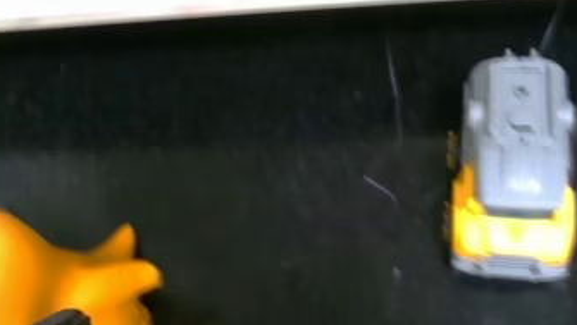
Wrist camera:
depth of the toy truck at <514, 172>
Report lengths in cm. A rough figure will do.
25 cm

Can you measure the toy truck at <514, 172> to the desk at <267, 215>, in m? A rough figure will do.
0.15 m

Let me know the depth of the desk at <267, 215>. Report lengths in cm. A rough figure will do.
34 cm

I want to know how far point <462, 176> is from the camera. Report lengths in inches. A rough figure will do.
11 in

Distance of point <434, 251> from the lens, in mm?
314 mm

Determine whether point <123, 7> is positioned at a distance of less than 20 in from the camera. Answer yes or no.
yes

